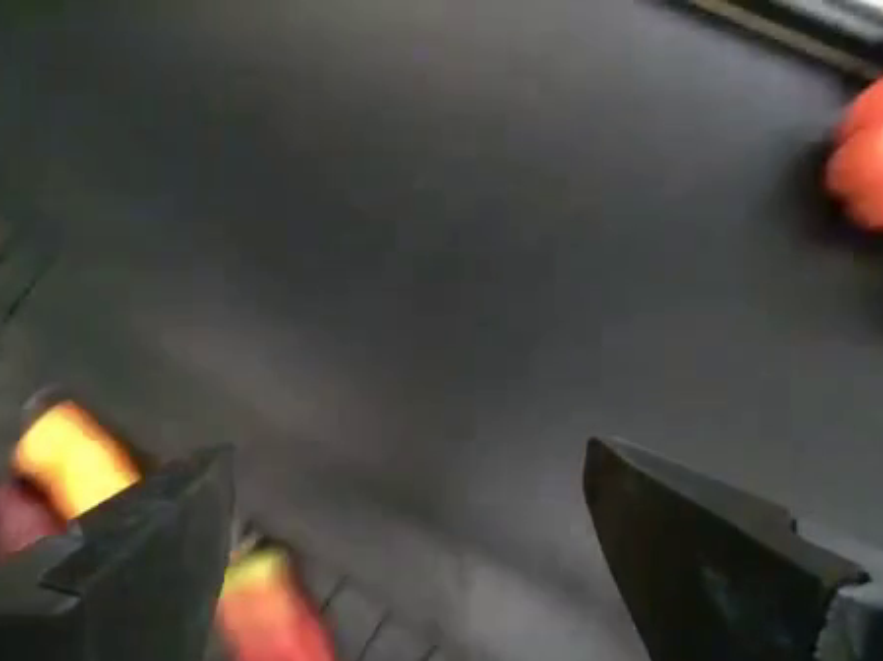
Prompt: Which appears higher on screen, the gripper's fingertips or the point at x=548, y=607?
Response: the gripper's fingertips

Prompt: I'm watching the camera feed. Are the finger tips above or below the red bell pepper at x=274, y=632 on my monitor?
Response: above

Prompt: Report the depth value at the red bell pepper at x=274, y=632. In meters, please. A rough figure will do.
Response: 0.29

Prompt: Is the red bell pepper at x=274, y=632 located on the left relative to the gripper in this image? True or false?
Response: true

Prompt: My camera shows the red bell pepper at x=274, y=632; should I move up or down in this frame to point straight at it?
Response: down

